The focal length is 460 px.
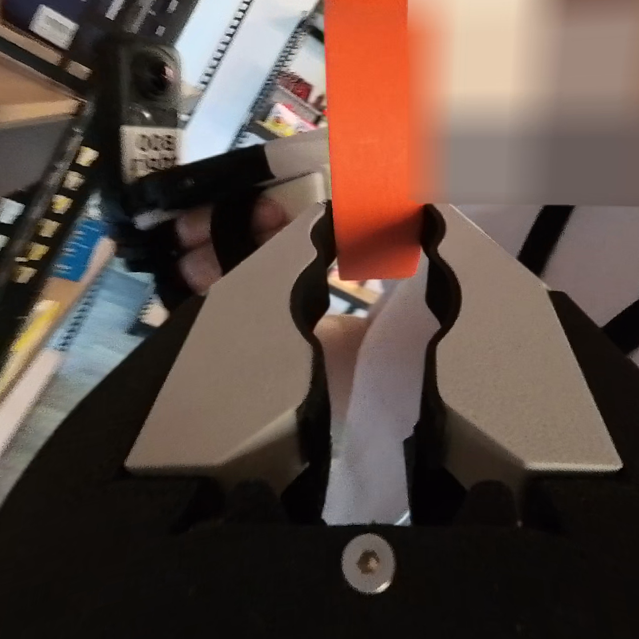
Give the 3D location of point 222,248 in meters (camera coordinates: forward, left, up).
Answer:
(0.204, 0.040, 0.033)

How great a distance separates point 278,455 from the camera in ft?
0.247

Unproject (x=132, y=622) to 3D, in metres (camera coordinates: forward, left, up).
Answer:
(0.055, 0.018, -0.029)

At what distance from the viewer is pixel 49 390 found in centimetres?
185.4

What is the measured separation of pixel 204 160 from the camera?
19.4 cm

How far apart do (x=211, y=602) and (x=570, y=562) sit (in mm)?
38

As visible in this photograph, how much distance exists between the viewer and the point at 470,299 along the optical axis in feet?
0.292

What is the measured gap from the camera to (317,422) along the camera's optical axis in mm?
78

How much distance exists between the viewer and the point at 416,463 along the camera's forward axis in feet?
0.939

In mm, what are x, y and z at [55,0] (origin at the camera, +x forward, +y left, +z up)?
(474, 272, 339)

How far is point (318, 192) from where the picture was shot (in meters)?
0.198

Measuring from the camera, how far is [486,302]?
8.8 cm

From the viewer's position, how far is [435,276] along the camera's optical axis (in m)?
0.101
